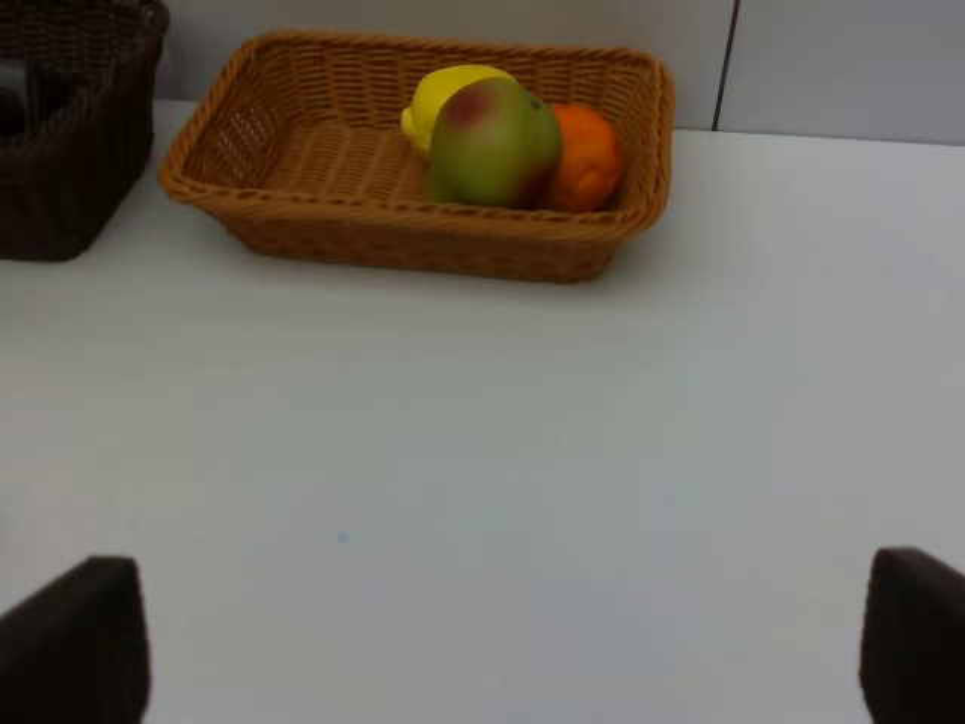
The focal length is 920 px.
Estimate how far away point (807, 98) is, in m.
0.654
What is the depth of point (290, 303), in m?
0.564
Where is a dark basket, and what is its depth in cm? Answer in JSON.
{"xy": [67, 165], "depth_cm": 55.4}
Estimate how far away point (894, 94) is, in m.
0.643
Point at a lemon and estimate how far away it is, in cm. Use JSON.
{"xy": [438, 92], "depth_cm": 60.0}
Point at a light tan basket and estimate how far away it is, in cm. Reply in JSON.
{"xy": [406, 249], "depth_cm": 56.2}
